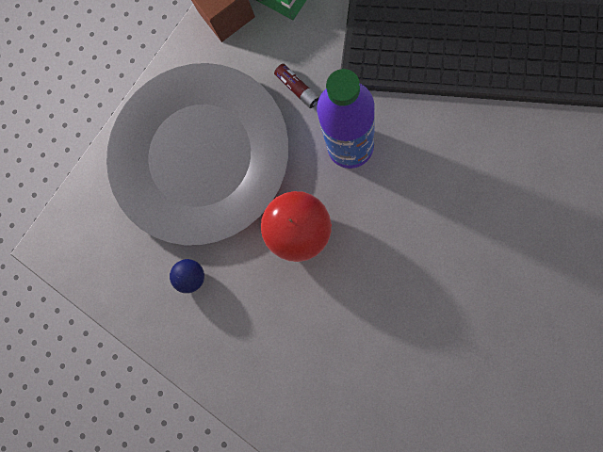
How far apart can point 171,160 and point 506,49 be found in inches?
16.97

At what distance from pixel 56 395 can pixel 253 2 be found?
1069mm

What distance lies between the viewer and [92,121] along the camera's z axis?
140.2 centimetres

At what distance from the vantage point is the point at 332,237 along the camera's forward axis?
2.123ft

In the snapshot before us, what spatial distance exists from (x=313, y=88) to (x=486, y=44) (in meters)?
0.214

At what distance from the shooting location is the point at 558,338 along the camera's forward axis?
598mm

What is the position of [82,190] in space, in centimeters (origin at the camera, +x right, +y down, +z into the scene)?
(-28.5, -4.6, 69.8)

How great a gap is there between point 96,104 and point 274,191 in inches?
37.61

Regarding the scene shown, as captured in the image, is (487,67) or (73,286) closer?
(487,67)

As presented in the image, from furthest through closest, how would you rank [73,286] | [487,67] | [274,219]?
[73,286], [487,67], [274,219]

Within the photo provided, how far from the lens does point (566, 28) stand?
632 millimetres

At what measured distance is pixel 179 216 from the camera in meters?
0.666

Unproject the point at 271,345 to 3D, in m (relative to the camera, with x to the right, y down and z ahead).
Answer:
(-0.035, 0.141, 0.637)

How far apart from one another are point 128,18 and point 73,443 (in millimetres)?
1087

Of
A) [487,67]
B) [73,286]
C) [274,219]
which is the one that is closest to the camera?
[274,219]

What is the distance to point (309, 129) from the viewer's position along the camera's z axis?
2.202 ft

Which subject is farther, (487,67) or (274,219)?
(487,67)

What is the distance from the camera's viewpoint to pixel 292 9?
67.5 cm

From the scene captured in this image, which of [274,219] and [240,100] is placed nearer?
[274,219]

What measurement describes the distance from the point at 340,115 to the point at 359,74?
171 mm

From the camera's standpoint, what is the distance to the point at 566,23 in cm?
63.3

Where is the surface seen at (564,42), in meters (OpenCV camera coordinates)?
(0.309, -0.215, 0.629)

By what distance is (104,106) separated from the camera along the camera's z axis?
1.404 metres
